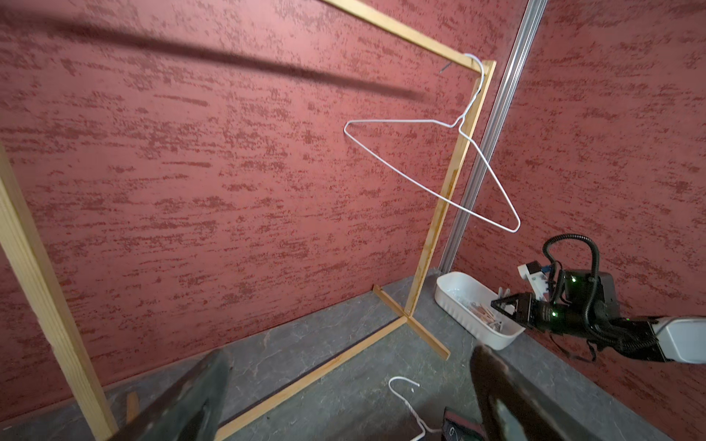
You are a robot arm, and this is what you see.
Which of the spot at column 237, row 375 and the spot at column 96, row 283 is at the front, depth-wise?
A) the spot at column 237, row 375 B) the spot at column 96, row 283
B
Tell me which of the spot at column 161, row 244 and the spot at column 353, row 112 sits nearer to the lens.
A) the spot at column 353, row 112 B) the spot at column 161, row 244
B
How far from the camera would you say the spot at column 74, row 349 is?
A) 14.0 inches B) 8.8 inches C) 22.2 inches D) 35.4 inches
B
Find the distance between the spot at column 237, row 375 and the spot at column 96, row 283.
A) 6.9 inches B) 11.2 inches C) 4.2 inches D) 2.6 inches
B
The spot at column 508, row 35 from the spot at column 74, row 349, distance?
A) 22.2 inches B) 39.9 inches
B
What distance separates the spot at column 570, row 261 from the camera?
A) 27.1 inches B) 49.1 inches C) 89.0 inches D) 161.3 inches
A
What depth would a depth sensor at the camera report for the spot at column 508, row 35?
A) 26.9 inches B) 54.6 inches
A
